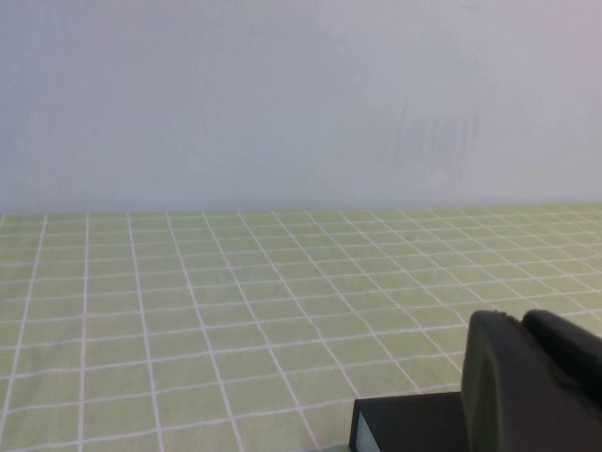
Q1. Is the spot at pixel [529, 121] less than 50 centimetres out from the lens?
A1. no

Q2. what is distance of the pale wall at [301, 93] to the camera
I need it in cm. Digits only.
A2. 74.8

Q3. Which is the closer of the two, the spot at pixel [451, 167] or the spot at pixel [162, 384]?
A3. spot at pixel [162, 384]

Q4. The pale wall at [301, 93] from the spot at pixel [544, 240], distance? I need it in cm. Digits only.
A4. 38.8

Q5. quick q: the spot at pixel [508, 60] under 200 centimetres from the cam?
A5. yes

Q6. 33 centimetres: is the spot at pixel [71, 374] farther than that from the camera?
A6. yes

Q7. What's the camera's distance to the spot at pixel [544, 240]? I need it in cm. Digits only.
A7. 78.8

